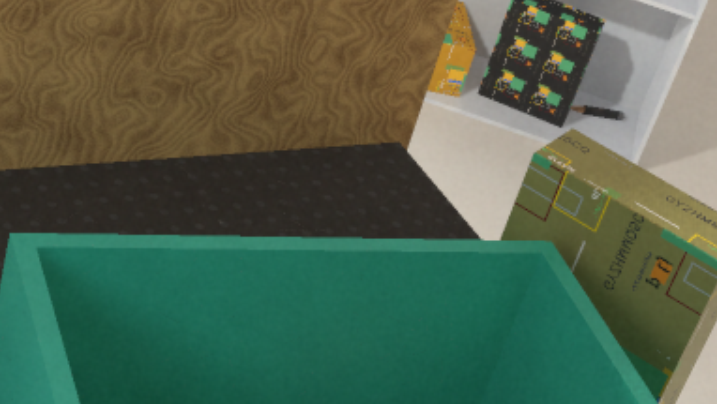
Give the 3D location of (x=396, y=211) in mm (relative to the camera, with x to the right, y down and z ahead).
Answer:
(34, 8, 1461)

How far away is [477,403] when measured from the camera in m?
1.22

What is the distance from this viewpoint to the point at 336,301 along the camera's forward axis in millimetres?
1114

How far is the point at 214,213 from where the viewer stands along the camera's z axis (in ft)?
4.54

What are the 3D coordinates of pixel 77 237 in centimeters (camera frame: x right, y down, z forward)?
(-17.3, 2.2, 102.3)

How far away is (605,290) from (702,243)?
0.268 ft

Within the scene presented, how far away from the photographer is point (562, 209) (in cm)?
117.2

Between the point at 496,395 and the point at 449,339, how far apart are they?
0.06 m

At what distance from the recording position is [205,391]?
3.693 ft

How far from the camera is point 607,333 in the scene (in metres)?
1.09

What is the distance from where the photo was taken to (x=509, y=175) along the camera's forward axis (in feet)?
9.16

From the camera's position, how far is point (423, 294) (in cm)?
113.6

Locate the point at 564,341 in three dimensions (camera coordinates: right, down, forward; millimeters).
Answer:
(138, 93, 1120)

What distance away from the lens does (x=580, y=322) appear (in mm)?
1101
